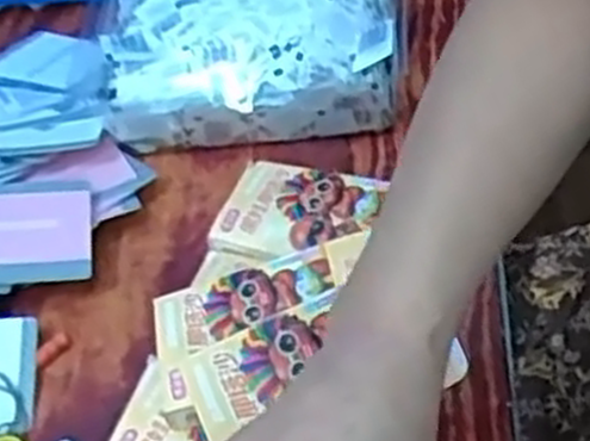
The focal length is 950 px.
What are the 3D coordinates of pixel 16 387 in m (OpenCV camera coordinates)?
(-0.148, 0.089, 0.541)

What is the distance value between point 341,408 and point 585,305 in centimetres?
25.4

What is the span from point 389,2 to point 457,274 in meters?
0.311

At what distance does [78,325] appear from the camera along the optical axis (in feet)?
1.858

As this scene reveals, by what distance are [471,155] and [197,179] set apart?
0.283m

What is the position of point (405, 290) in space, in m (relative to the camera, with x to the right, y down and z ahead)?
(0.042, 0.026, 0.354)

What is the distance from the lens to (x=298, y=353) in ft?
1.436

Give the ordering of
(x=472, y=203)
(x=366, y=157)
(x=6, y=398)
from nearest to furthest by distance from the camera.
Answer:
(x=472, y=203) → (x=6, y=398) → (x=366, y=157)

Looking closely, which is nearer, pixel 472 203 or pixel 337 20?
pixel 472 203

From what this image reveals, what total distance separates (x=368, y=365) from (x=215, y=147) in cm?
32.0

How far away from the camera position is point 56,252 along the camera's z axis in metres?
0.572

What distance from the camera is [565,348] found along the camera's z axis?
541 mm

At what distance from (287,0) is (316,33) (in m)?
0.034

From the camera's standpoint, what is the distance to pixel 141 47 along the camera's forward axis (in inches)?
25.41

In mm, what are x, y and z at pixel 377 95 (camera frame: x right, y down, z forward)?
(51, -77, 584)

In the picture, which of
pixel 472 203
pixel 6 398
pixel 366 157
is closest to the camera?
pixel 472 203

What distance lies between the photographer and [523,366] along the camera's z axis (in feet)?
1.828

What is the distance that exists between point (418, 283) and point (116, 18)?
0.411 meters

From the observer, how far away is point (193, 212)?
0.601 meters

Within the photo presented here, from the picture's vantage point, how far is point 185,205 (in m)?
0.606

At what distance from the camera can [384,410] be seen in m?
0.325

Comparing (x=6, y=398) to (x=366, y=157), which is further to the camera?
(x=366, y=157)
